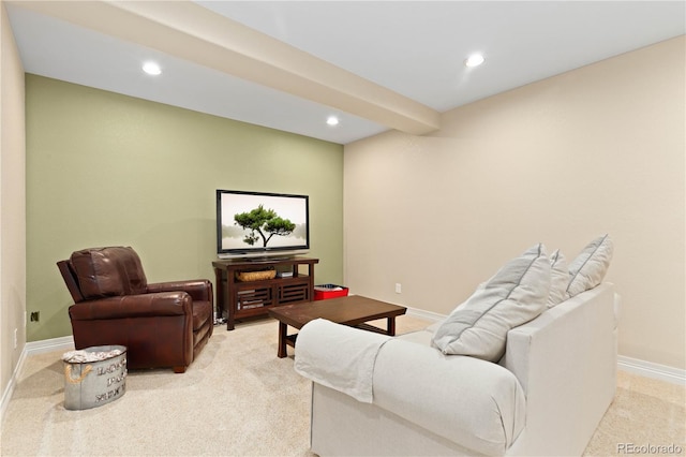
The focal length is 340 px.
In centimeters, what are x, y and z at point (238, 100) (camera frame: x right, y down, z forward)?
(-113, -139, 366)

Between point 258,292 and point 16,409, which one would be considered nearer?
point 16,409

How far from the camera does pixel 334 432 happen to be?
1.51 metres

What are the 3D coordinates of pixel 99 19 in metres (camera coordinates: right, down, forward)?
(-1.46, -1.25, 2.02)

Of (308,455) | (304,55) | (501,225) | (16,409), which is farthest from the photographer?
(501,225)

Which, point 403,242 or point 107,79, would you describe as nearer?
point 107,79

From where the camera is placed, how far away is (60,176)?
3176 millimetres

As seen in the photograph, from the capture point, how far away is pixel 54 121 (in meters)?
3.13

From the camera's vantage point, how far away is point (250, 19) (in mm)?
2346

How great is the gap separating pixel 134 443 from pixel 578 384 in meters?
2.19

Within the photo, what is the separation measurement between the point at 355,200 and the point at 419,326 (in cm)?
221

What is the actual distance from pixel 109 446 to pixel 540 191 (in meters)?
3.72

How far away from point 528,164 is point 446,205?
0.99 meters

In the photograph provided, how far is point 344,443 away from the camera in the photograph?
1.46 meters

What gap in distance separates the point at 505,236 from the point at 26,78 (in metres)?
4.73

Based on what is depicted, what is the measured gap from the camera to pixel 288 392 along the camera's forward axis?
2291 millimetres

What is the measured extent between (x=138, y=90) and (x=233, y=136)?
1.12 meters

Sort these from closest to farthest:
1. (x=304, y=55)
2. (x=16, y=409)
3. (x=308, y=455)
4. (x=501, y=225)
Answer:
(x=308, y=455)
(x=16, y=409)
(x=304, y=55)
(x=501, y=225)

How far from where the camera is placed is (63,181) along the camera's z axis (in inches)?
126

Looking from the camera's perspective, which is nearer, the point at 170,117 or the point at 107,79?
the point at 107,79

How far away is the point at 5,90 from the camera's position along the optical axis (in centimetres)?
215

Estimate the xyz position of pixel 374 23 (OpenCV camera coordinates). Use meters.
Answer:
(0.22, -1.44, 2.37)

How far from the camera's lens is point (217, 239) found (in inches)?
159
